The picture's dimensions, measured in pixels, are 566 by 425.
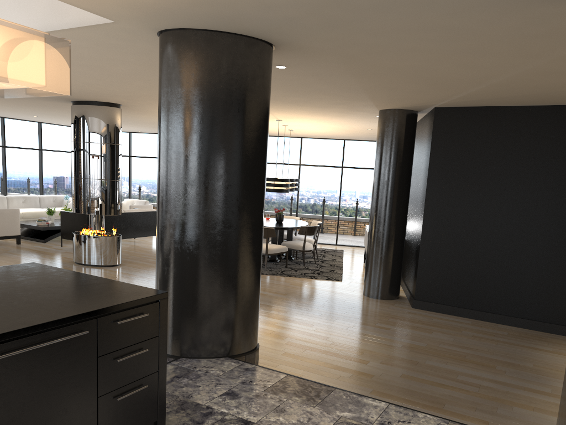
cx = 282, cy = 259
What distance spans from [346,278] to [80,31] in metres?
5.95

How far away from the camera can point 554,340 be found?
576 centimetres

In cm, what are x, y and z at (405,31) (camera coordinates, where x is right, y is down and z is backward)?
(83, -154, -331)

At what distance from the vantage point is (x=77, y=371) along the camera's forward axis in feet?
7.19

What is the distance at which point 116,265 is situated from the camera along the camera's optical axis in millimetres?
8546

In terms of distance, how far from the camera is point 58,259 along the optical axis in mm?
8845

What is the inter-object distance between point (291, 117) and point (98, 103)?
3215 mm

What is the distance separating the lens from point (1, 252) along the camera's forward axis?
920 cm

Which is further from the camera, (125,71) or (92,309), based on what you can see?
(125,71)

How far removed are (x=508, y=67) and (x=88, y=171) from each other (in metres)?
6.51

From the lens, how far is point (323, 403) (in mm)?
3315

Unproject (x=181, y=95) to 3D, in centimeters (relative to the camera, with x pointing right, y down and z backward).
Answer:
(-76, -122, -364)

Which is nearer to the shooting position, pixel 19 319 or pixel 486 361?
pixel 19 319

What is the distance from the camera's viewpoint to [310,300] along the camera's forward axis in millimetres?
6944

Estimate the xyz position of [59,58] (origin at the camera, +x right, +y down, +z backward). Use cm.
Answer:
(-104, -93, -228)

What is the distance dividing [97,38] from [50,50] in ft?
6.54

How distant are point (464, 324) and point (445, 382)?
208cm

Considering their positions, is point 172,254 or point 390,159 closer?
point 172,254

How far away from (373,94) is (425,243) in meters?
2.14

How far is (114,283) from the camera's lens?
9.09 ft

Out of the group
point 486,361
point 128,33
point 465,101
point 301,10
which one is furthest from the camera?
point 465,101

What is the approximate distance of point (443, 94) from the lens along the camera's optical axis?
18.1 ft

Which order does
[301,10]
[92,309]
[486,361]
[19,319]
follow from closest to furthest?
[19,319] < [92,309] < [301,10] < [486,361]
